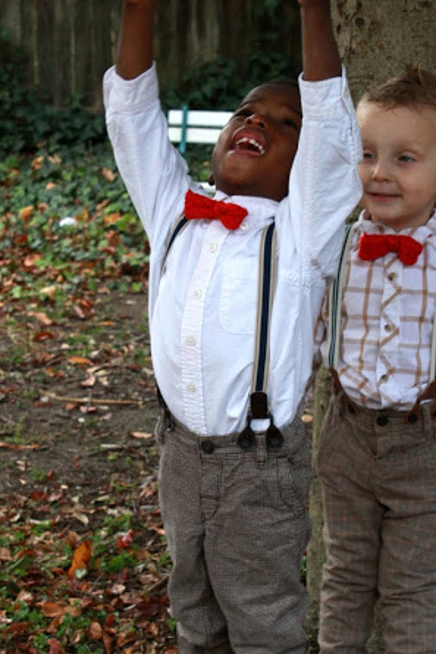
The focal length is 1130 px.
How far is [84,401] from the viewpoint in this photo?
6.02 metres

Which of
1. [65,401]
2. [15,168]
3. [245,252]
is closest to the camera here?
[245,252]

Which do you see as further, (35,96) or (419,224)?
(35,96)

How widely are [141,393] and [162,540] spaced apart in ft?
5.74

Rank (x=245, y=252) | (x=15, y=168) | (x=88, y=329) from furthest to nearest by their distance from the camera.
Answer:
(x=15, y=168)
(x=88, y=329)
(x=245, y=252)

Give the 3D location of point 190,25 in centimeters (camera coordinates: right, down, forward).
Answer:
(-27, -296, 1136)

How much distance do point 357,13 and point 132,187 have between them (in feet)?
2.94

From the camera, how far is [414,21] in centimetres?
318

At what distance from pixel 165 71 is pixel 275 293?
9.15 metres

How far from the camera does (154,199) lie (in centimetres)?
286

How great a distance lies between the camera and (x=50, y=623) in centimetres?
389

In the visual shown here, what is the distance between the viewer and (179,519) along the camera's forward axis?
9.05 ft

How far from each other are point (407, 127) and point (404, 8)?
0.48m

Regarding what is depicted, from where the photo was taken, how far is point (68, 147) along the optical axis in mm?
10921

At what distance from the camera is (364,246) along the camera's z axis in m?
2.92

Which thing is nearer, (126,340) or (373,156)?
(373,156)

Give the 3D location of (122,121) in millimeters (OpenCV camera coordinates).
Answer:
(-229, -493, 2763)

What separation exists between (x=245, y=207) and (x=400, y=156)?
46 cm

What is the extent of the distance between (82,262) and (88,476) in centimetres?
374

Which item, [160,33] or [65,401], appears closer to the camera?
[65,401]

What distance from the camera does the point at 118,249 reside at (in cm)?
881

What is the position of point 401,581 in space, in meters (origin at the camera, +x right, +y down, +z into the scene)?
(0.50, 0.69, 3.03)

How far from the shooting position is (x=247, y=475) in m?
2.66
